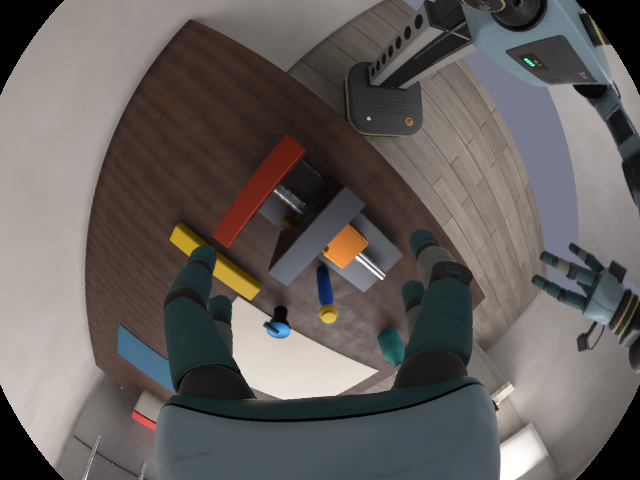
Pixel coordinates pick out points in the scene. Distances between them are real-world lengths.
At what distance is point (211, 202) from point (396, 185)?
0.419m

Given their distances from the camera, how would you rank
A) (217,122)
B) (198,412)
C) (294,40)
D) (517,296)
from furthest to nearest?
(517,296), (294,40), (217,122), (198,412)

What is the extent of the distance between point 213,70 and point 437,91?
1.524m

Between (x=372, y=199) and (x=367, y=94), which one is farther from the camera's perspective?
(x=367, y=94)

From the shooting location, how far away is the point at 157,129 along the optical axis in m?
0.350

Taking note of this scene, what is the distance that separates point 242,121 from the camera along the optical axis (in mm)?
372

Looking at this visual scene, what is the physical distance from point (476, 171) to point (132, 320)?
234.6cm

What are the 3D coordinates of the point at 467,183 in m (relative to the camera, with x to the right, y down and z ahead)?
(1.193, -0.457, 1.381)

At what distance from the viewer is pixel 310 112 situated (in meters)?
0.376

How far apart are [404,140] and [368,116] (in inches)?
16.60

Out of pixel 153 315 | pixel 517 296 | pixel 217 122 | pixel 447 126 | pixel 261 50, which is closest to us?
pixel 217 122

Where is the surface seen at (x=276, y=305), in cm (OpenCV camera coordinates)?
(-11.7, 17.7, 54.4)

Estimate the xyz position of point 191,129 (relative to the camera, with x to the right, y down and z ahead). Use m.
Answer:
(-0.285, -0.245, 0.364)

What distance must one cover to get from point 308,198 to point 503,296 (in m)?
2.951

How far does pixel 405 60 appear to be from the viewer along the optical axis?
1.834 ft

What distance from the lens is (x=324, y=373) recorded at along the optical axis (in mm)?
669

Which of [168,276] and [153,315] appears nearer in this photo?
[168,276]

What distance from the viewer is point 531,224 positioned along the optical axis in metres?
1.577

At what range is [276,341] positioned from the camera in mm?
588

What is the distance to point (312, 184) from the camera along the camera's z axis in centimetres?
38.9

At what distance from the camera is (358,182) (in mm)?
437

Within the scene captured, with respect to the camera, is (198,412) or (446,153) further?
(446,153)

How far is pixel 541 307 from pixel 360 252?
394.7 cm
